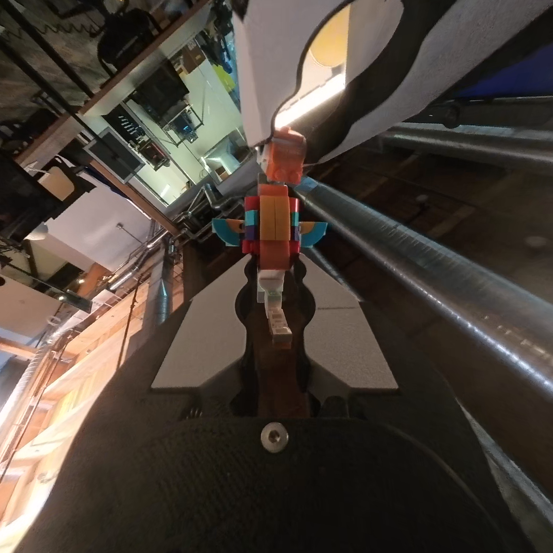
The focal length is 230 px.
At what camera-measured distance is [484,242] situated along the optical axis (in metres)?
2.234

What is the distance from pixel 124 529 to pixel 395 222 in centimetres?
256.3

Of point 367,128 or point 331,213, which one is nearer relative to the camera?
point 367,128

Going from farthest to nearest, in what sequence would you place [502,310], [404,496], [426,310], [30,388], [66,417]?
1. [30,388]
2. [66,417]
3. [426,310]
4. [502,310]
5. [404,496]

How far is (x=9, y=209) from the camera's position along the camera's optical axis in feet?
4.928

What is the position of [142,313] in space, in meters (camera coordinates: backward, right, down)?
(-4.798, -2.773, 0.759)

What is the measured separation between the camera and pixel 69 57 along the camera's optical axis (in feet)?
9.353

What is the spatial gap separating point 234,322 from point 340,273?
96.71 inches

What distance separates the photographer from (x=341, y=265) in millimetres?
3222

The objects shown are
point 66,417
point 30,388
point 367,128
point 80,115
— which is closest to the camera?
point 367,128

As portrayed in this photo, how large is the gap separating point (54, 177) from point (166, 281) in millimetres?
2380

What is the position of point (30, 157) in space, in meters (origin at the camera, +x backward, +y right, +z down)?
(-1.729, -1.829, -0.883)

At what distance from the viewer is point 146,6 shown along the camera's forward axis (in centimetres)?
313.1

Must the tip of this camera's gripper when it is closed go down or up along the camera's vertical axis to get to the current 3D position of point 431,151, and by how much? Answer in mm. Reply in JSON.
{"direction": "up", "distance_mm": 1522}

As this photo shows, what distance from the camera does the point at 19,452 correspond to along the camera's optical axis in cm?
400.4

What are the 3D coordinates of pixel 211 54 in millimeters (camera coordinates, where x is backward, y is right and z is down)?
(-4788, -1340, -4586)

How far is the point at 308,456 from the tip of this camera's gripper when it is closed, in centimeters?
11.8

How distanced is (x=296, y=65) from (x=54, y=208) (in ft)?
7.030

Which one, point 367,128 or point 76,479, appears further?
point 367,128

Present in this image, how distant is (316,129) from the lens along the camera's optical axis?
114 mm

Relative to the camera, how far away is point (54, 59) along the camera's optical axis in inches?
65.89

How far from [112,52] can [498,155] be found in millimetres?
3599

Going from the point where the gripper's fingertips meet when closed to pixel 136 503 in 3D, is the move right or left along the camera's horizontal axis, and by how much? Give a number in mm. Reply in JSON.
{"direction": "left", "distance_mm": 25}

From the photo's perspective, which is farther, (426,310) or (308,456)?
(426,310)

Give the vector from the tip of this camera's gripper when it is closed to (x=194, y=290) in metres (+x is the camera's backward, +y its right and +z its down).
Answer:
(-3.813, -1.401, 0.252)

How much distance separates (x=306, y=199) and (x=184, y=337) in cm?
354.3

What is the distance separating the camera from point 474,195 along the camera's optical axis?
2.549 m
